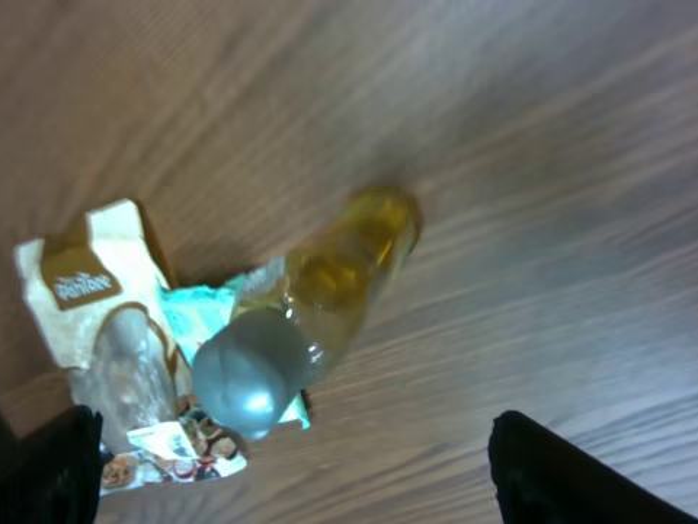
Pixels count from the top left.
(1) Say the depth of pixel <39, 293>.
A) 580 millimetres B) 139 millimetres C) 224 millimetres D) 360 millimetres
Solution: D)
(2) Which is closer to where the photo was taken from, pixel <503, 76> or pixel <138, 267>?
A) pixel <138, 267> B) pixel <503, 76>
Solution: B)
(3) Between pixel <236, 387> and pixel <608, 286>, how far is it?
A) 51 millimetres B) 206 millimetres C) 103 millimetres D) 26 millimetres
Solution: B)
(4) the depth at pixel <236, 387>?
A) 191 millimetres B) 81 millimetres C) 124 millimetres
Solution: C)
(5) Guess how far pixel <655, 459> is from the lens.
A) 79 millimetres B) 147 millimetres C) 510 millimetres D) 273 millimetres
Solution: D)
(6) Kindly provide the distance between pixel <579, 427> and pixel <39, 293>.
A) 188 millimetres B) 396 millimetres C) 832 millimetres
Solution: B)
(7) What depth does the camera see pixel <579, 427> at?
A) 280 millimetres B) 417 millimetres C) 188 millimetres D) 620 millimetres
Solution: A)
(8) Could you tell me how far apart pixel <503, 76> and pixel <138, 267> really are?
A) 260 millimetres B) 129 millimetres
Solution: A)
